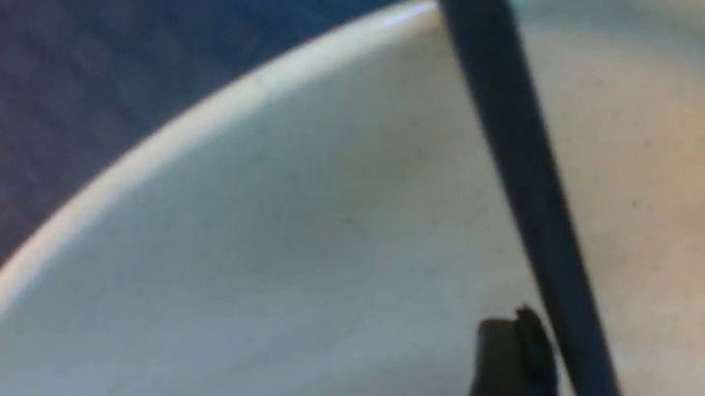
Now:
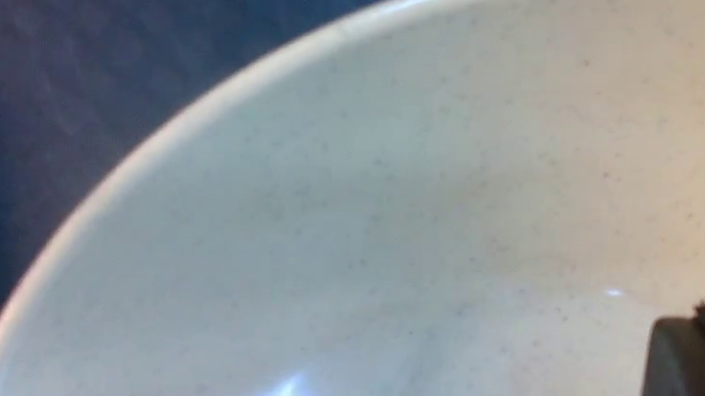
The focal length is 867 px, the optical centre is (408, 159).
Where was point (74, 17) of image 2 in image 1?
out of view
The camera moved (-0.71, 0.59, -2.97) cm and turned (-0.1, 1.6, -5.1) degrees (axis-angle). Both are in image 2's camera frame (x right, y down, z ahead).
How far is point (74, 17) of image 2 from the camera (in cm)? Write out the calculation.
In image 1: out of view, so can't triangulate
Depth ≈ 19.9 cm
